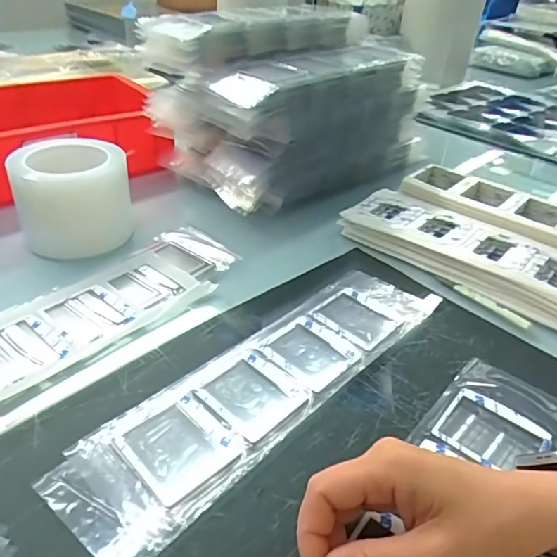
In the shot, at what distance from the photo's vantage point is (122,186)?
20.92 inches

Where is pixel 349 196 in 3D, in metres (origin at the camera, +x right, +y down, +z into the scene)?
(0.098, -0.114, 0.692)

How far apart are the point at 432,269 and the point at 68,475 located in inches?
15.00

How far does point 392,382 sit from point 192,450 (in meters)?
0.162

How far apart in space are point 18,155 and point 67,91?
0.334m

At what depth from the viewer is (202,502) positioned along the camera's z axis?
296 millimetres

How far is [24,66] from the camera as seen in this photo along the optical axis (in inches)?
32.90

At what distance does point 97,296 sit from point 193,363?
0.402 ft

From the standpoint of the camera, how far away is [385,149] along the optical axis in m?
0.706

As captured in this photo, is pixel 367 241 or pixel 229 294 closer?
pixel 229 294

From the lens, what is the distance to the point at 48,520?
28.4 centimetres

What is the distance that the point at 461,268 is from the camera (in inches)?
19.71

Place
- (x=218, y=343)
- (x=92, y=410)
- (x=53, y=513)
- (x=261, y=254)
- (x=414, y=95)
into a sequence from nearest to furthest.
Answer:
(x=53, y=513), (x=92, y=410), (x=218, y=343), (x=261, y=254), (x=414, y=95)

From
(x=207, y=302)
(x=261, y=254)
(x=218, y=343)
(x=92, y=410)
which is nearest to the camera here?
(x=92, y=410)

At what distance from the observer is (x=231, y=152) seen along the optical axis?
22.77 inches

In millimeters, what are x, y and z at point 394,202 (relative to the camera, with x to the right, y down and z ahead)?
(141, -93, 605)

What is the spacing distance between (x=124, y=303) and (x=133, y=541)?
0.211 meters

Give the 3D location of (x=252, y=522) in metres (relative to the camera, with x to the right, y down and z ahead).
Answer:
(-0.015, 0.142, 0.288)

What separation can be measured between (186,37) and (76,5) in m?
1.345

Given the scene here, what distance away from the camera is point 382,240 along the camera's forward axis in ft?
1.767

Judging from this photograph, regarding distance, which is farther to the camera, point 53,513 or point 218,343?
point 218,343

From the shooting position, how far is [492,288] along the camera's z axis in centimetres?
48.4
